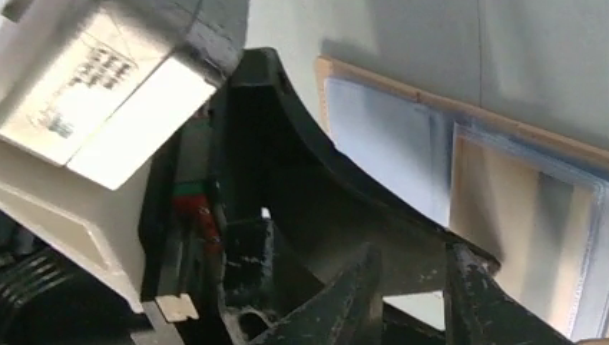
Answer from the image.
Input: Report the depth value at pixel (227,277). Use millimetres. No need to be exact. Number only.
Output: 159
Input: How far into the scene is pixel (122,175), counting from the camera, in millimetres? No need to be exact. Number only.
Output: 132
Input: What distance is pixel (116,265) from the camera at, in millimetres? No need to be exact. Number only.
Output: 145
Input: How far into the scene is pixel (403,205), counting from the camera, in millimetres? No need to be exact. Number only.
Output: 206
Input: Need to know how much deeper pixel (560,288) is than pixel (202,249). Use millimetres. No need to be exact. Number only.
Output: 62
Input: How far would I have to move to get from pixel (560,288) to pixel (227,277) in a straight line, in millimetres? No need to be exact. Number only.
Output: 131
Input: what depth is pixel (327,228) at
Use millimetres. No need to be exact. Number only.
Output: 204
